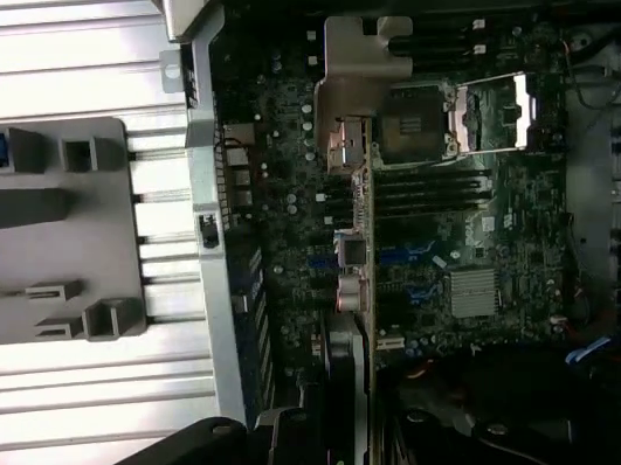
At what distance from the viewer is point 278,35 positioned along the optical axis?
0.402m

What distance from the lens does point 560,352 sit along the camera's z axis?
1.333 feet

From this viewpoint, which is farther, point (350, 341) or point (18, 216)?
point (18, 216)

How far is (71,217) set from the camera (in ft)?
1.431

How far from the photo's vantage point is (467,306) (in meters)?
0.425

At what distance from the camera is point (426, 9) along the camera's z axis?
1.280ft

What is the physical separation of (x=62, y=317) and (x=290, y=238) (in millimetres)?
234

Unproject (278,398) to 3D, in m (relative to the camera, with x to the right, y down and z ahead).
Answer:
(-0.030, 0.158, 0.431)

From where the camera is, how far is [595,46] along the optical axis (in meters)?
0.417

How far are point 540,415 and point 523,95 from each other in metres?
0.244

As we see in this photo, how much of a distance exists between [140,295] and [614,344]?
411mm

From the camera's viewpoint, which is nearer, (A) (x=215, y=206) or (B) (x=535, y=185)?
(A) (x=215, y=206)

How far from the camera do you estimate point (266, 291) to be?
16.89 inches

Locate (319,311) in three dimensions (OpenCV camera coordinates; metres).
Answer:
(0.009, 0.074, 0.430)

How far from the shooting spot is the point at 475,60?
1.319 feet

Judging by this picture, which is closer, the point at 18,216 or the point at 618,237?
the point at 18,216

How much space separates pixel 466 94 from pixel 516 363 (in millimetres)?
238

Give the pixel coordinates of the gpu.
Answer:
(356,275)
